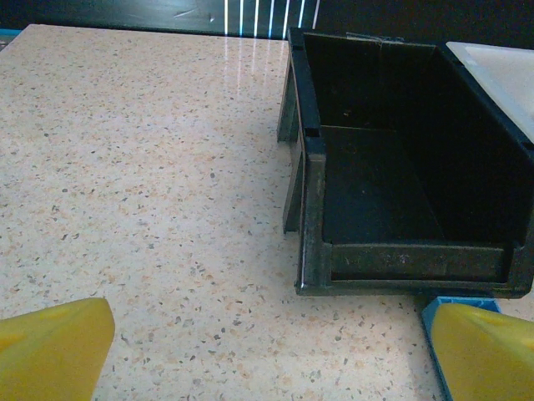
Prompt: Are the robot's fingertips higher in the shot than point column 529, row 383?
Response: Yes.

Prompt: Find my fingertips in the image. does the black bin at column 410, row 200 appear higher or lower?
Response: Higher.

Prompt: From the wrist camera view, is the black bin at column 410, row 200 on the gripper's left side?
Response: No.

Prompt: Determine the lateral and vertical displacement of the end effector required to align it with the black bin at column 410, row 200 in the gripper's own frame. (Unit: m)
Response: Right: 0.101 m, down: 0.034 m.

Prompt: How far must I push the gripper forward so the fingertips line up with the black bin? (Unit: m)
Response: Roughly 0.145 m.

